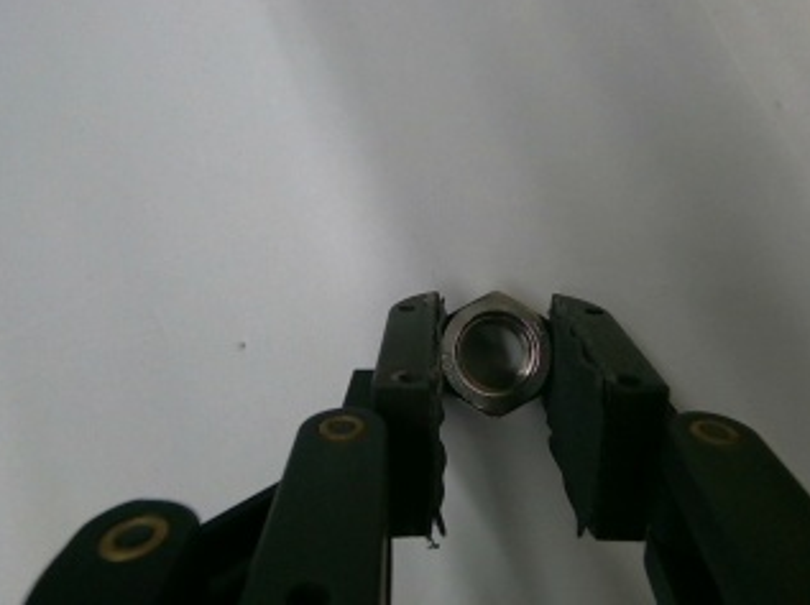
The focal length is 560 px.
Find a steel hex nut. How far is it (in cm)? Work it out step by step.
Pixel: (494, 348)
Edges: (495, 294), (495, 414)
Span in the image = 414 - 294 = 120 px
Real span: about 2.0 cm
Depth = focal length * real span / span in the image = 560 * 2.0 / 120 = 9.3 cm
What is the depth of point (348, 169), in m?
0.122
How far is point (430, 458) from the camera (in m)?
0.074
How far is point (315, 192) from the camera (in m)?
0.121
